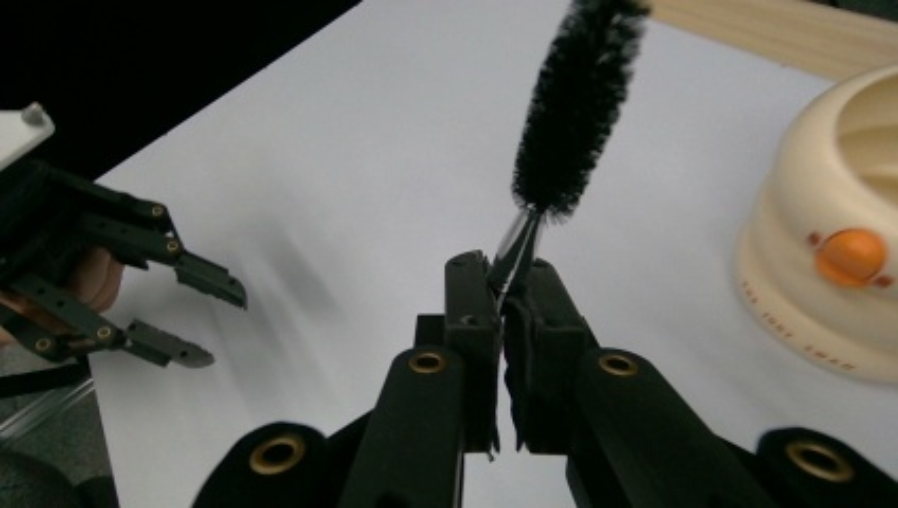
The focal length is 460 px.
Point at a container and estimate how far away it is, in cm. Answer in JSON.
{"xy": [837, 244], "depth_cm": 15.1}
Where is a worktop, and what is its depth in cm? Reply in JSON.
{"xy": [350, 136], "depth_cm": 39.6}
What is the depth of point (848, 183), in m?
0.15
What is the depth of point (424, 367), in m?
0.08
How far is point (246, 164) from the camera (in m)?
0.42
